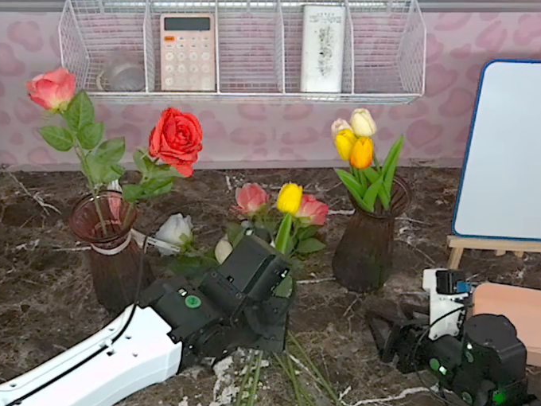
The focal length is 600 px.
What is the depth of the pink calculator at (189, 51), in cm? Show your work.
Opposite edges: (189, 11), (189, 91)
Actual span ≈ 12.7 cm
Span in pixels = 91 − 11 = 80 px
Distance from the camera = focal length × actual span ÷ span in pixels = 600 × 12.7 ÷ 80 = 95.2 cm
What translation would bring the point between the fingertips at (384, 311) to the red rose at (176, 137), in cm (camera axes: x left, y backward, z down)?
29.2, 14.3, -23.9
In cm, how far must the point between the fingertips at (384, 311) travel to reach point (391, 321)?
8.3
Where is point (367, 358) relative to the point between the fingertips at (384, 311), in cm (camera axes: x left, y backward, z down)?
1.0, -7.6, 8.8
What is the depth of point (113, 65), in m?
0.96
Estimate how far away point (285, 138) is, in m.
1.23
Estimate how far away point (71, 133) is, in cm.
86.9
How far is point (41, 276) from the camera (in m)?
1.07
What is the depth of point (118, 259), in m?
0.92
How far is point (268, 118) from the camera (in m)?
1.19
